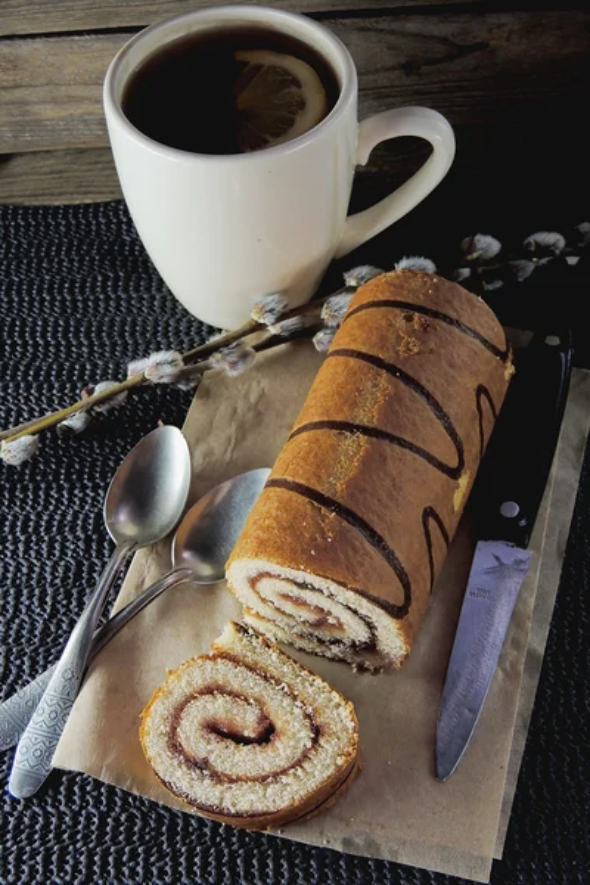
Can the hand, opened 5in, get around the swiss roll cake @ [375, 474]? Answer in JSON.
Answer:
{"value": true}
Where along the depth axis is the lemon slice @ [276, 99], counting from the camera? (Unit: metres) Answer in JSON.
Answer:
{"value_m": 0.546}
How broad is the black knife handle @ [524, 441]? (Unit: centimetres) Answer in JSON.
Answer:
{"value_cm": 2.2}
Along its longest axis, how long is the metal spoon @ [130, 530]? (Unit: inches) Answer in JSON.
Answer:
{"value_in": 5.5}
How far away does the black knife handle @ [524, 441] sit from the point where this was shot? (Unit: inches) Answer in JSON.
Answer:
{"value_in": 21.4}
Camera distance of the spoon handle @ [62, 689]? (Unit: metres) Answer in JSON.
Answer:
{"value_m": 0.504}
